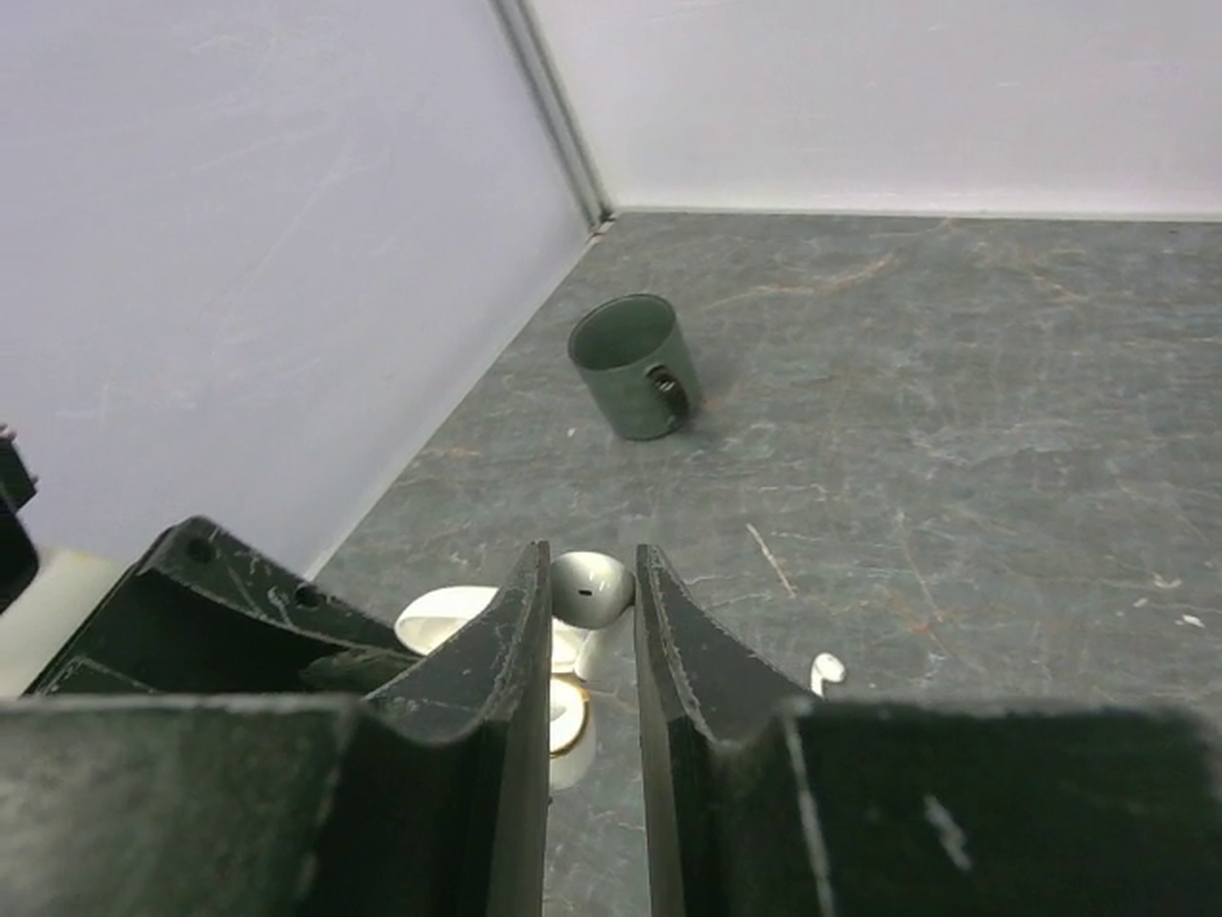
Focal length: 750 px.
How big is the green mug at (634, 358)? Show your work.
True size ≈ 11.9 cm
Endpoints: (606, 302), (670, 430)
Apparent size = √((670 - 606)² + (430 - 302)²) = 143 px
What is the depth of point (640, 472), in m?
0.604
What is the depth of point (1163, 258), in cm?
55.7
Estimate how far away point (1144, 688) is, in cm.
37.8
